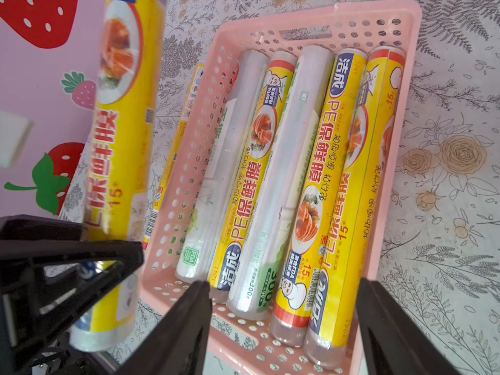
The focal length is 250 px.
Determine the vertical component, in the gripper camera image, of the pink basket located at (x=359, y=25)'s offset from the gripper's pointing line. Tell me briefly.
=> Move 0.082 metres up.
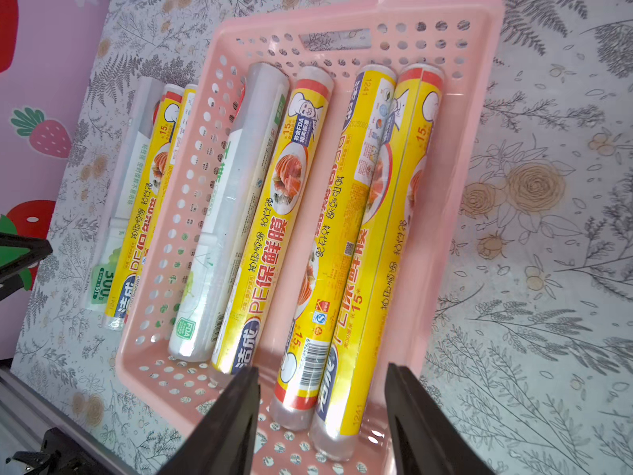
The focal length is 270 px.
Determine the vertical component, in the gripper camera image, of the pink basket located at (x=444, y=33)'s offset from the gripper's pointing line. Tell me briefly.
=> Move 0.124 metres up.
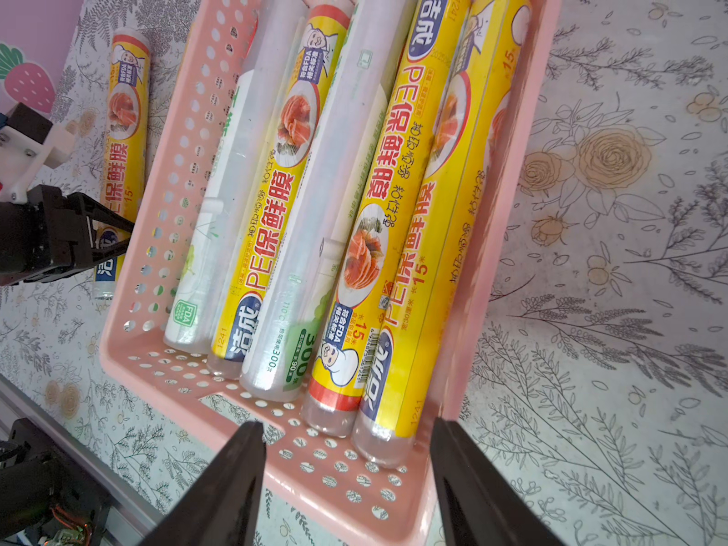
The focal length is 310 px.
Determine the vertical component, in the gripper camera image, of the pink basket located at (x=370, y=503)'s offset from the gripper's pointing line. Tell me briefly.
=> Move 0.090 metres down.
